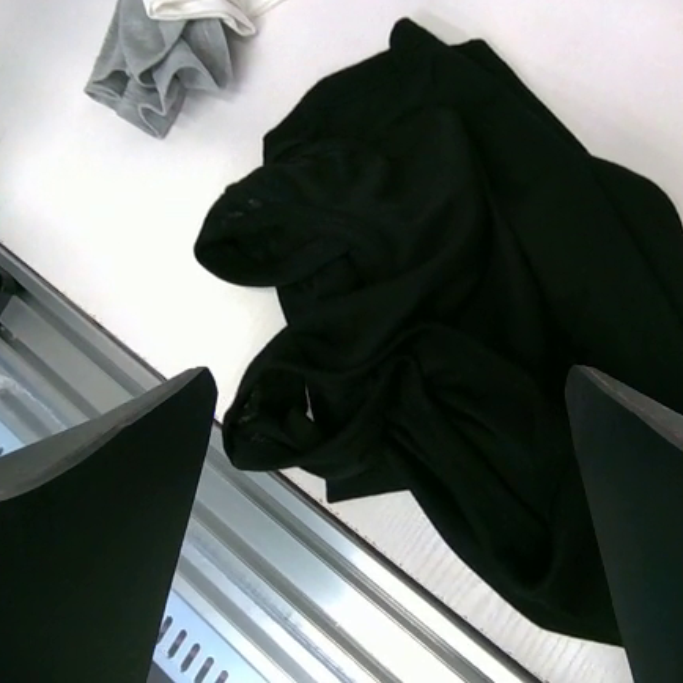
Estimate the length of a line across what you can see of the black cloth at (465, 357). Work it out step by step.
True span ≈ 21.6 cm
Edge pixels: (357, 497), (615, 166)
Span in the image = √((615 − 357)² + (497 − 166)²) = 420 px
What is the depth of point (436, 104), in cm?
34.4
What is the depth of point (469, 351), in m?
0.282
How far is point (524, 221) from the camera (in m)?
0.304
